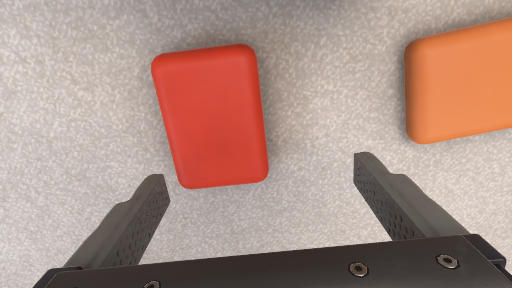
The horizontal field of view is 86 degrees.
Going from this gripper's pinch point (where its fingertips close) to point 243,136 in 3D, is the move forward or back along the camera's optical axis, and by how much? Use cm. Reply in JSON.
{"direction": "forward", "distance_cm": 2.4}

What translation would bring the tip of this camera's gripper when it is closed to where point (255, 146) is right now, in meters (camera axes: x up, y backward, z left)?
(0.018, -0.027, 0.002)

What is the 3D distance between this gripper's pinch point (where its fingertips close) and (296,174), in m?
0.082

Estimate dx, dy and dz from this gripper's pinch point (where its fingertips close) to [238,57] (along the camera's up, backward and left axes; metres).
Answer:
(0.073, -0.006, 0.013)

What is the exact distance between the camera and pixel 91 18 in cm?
19.3

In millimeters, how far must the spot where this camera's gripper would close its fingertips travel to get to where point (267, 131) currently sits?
68

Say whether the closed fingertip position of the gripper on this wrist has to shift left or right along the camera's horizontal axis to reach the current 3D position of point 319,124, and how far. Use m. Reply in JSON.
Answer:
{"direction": "right", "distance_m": 0.049}

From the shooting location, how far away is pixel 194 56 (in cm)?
17.0

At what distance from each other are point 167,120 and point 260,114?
63mm

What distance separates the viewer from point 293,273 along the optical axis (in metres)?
0.066

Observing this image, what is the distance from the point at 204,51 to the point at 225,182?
3.60 inches

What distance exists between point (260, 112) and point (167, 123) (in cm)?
6.3

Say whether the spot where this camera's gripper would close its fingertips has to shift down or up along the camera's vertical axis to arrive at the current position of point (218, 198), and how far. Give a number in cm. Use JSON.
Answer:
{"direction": "down", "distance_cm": 2.9}

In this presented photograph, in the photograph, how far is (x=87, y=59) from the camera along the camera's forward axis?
0.666ft

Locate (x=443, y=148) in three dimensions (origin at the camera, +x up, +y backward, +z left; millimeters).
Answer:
(-4, -228, -156)

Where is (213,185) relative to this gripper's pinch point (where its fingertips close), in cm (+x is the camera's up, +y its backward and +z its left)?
(-1.0, -3.9, 3.3)

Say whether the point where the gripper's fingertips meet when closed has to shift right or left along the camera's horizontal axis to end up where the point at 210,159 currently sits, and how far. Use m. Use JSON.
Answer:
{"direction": "left", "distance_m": 0.034}

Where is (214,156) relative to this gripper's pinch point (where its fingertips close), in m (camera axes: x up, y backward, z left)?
(0.011, -0.029, 0.031)

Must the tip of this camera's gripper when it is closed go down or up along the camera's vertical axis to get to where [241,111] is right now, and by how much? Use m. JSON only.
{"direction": "up", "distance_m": 0.042}

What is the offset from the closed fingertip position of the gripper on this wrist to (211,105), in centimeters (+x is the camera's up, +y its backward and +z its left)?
(4.5, -1.6, 3.1)
